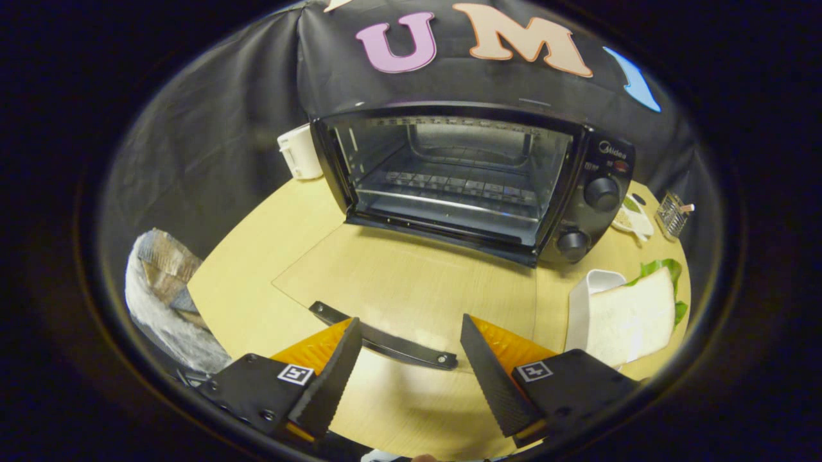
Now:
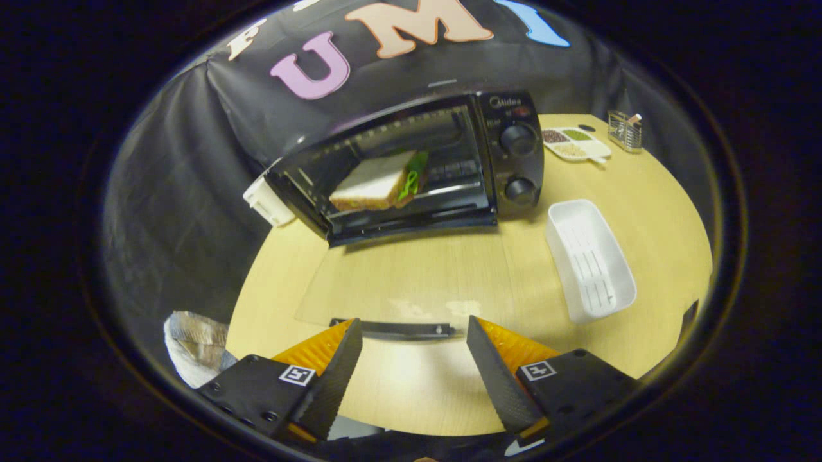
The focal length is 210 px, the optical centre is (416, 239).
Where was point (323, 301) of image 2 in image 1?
[314, 278]
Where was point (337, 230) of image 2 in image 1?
[361, 207]
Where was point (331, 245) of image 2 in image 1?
[348, 220]
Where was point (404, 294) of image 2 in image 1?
[406, 305]
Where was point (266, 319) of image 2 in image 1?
[244, 272]
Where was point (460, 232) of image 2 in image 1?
[490, 259]
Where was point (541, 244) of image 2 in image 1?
[562, 301]
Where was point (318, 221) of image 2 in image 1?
[346, 190]
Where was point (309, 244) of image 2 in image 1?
[324, 210]
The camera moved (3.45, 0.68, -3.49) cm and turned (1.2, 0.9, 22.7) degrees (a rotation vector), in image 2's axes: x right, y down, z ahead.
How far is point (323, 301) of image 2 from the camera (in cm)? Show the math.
Match in image 1: (314, 278)
Lens distortion: too large to triangulate
Depth by eye ≈ 29.1 cm
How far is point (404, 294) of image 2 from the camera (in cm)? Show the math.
Match in image 1: (406, 305)
Lens distortion: too large to triangulate
Depth by eye ≈ 25.8 cm
